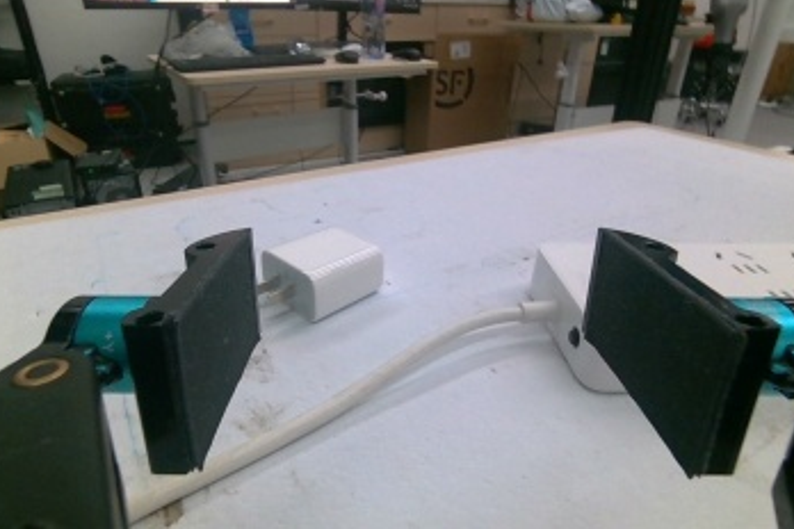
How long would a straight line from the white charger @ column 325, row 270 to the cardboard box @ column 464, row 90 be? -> 2.60 metres
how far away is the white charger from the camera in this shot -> 0.25 metres
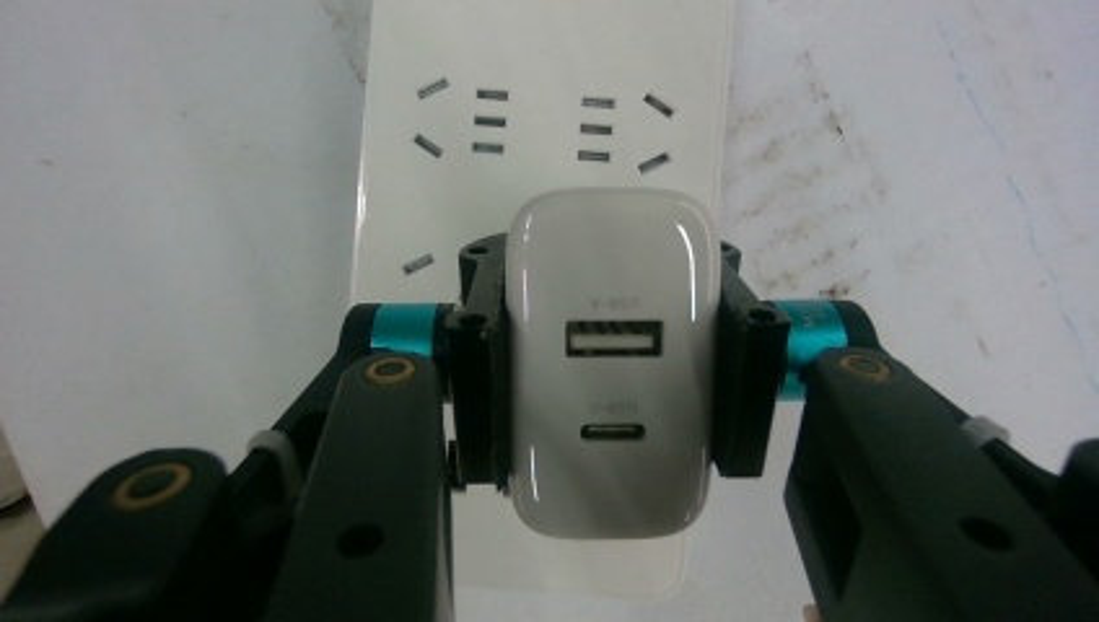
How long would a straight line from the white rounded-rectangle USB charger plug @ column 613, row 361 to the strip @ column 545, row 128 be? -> 0.07 metres
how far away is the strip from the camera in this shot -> 0.13 metres
